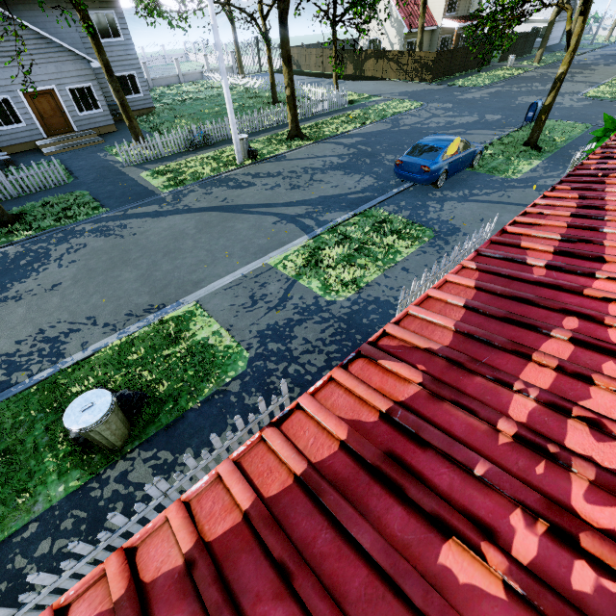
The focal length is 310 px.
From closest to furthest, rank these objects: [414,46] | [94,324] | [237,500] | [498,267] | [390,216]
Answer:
1. [237,500]
2. [498,267]
3. [94,324]
4. [390,216]
5. [414,46]

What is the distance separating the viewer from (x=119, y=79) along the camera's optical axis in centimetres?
2077

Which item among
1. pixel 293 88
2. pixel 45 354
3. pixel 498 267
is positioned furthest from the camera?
pixel 293 88

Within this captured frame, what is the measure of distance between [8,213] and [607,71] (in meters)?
45.8

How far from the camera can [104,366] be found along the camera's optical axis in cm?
643

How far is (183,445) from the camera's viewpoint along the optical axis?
5051 mm

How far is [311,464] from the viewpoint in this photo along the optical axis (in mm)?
1288

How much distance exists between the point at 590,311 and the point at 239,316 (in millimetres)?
6384

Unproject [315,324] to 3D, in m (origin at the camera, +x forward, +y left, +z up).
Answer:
(6.86, -0.16, -0.38)

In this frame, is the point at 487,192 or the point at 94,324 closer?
the point at 94,324

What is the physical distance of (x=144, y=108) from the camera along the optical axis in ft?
73.6

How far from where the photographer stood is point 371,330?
6.66 meters

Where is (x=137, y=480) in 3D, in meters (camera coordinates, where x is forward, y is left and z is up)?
(4.69, 2.60, -2.63)

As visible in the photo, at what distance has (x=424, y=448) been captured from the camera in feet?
4.19

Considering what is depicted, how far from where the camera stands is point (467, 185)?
11.8 m

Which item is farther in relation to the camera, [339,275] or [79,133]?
[79,133]

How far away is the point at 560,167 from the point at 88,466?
17778 millimetres

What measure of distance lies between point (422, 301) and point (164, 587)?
1.92 meters

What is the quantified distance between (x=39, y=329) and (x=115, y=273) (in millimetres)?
2277

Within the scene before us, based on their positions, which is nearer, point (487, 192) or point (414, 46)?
point (487, 192)

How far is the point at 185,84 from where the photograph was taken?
31.8m

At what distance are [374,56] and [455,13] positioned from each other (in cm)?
1143

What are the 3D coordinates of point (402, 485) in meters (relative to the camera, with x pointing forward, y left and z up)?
(1.16, -0.36, -0.67)
